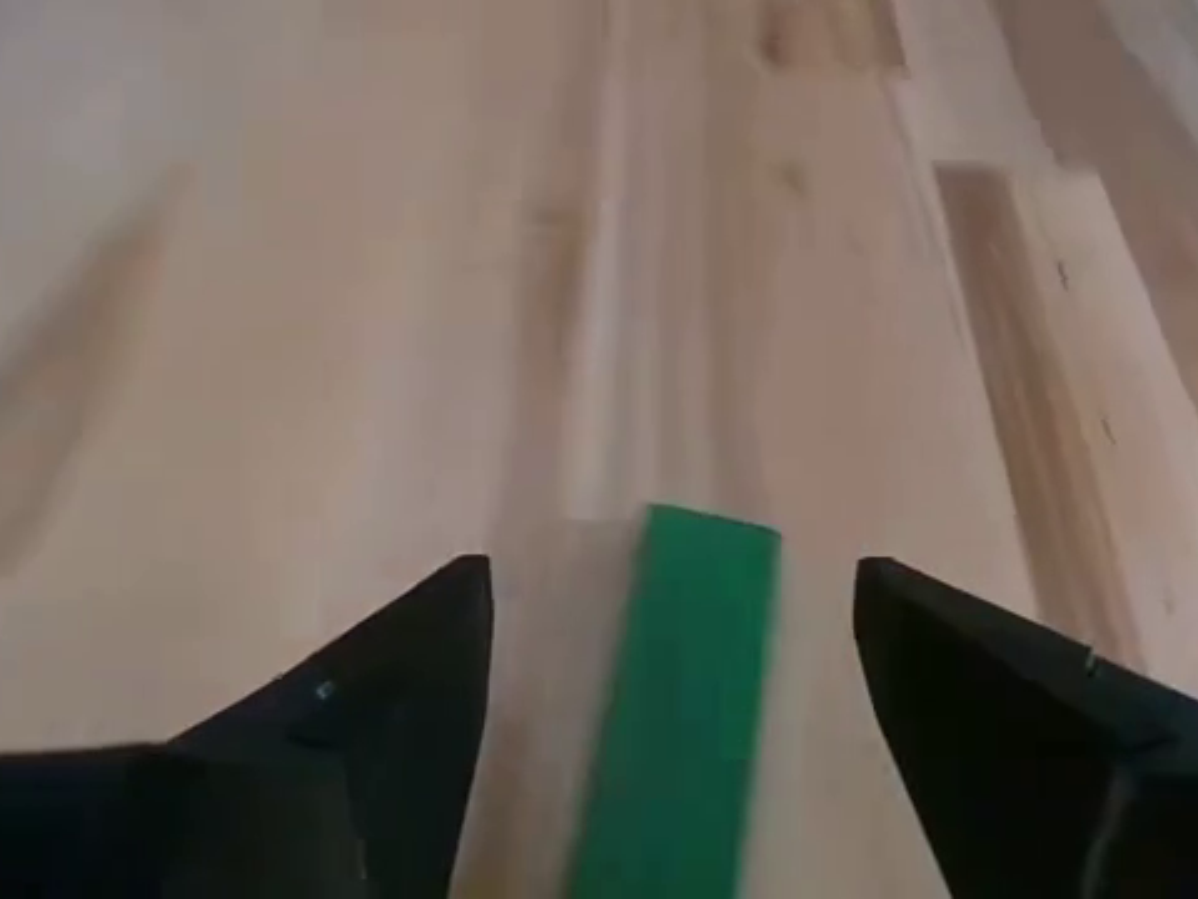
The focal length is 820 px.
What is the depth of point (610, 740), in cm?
11.7
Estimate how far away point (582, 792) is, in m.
0.125
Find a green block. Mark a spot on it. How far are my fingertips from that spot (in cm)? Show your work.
Where the fingertips would meet: pixel (697, 591), depth ≈ 10.9 cm
Green block: pixel (677, 747), depth ≈ 11.6 cm
Forward = object depth - fingertip depth = 11.6 - 10.9 = 0.7 cm
Right of the fingertips ≈ -0.2 cm
Down from the fingertips ≈ 2.4 cm
Distance = sqrt(forward^2 + right^2 + down^2) = sqrt(0.7^2 + (-0.2)^2 + 2.4^2) = 2.5 cm
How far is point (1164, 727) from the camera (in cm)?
6.4
